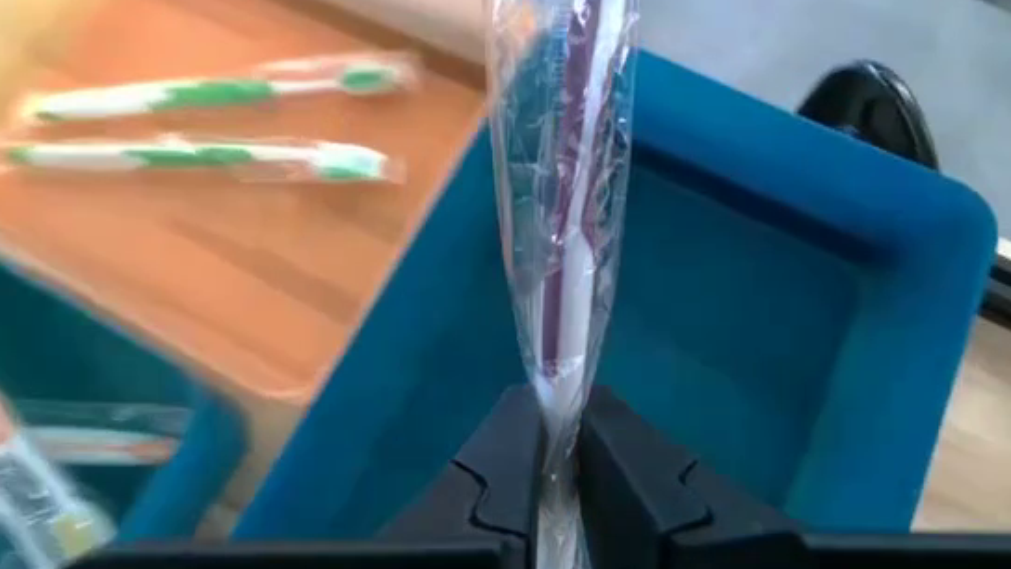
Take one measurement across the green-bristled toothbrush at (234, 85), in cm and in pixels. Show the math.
True size ≈ 20.0 cm
Endpoints: (22, 105), (414, 70)
Apparent size = √((414 - 22)² + (105 - 70)²) = 394 px
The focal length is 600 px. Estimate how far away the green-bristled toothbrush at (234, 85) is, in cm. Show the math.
Distance from the camera = focal length · true size / apparent size = 600 · 20.0 / 394 = 30.5 cm
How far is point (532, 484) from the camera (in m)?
0.069
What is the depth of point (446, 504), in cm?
6.3
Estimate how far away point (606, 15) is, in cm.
7.5
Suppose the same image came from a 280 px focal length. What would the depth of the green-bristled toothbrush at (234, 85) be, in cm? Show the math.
Distance from the camera = focal length · true size / apparent size = 280 · 20.0 / 394 = 14.2 cm
